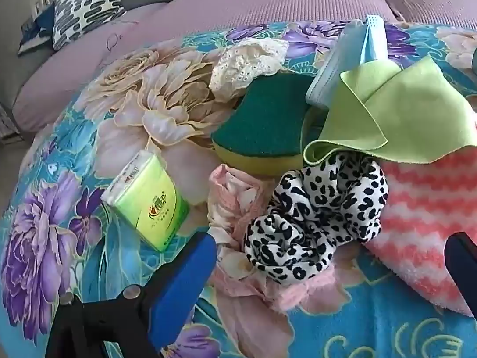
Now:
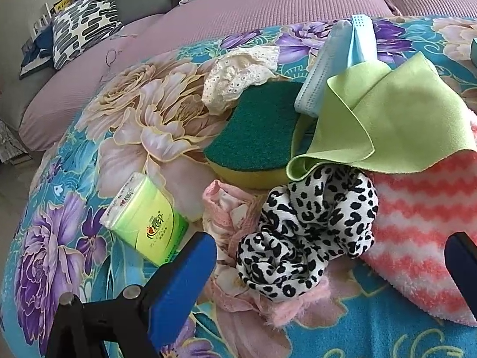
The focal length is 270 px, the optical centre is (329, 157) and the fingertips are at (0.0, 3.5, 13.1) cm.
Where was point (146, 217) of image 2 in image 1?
[150, 196]
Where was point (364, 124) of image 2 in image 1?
[375, 117]
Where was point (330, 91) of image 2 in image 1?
[343, 85]
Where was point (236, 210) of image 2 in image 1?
[244, 194]
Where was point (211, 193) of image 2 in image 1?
[217, 176]
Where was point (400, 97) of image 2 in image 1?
[409, 94]
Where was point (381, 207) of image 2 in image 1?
[389, 196]
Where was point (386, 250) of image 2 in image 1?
[391, 239]
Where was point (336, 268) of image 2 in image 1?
[341, 255]
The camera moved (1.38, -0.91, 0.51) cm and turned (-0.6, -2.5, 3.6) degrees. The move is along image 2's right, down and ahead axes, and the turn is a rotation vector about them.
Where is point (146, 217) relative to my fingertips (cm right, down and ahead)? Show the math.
Same point in image 1: (150, 196)
Lens distortion: too large to triangulate
Depth ~ 14.9 cm
Right of the camera ~ -12.4 cm
Down from the camera ~ 4.1 cm
From the fingertips = (right, down, depth) - fingertips = (-12.4, 4.1, 14.9) - (0.0, 3.5, 13.1) = (-12.4, 0.6, 1.8) cm
Would closing now pinch that exact spot? no
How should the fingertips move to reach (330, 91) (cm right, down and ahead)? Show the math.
Same point in image 1: (343, 85)
Lens distortion: small
Corrected for the turn = (343, 85) rotated by (0.6, 2.5, -3.6) degrees = (350, 81)
Parallax in x = 350 - 330 = 20 px
Pixels from centre = 350 - 329 = 21 px
Depth = (focal length * move right - pixels from centre * move ahead) / parallax = (270 * 1.38 - 21 * 0.51) / 20 = (372.6 - 10.71) / 20 = 361.89 / 20 = 18.1 cm
Right of the camera = (x - centre x) * depth / focal length = (330 - 329) * 18.1 / 270 = 0.1 cm
Down from the camera = (y - centre y) * depth / focal length = (91 - 157) * 18.1 / 270 = -4.4 cm
From the fingertips = (right, down, depth) - fingertips = (0.1, -4.4, 18.1) - (0.0, 3.5, 13.1) = (0.1, -7.9, 5.0) cm
Would closing now pinch that exact spot? no
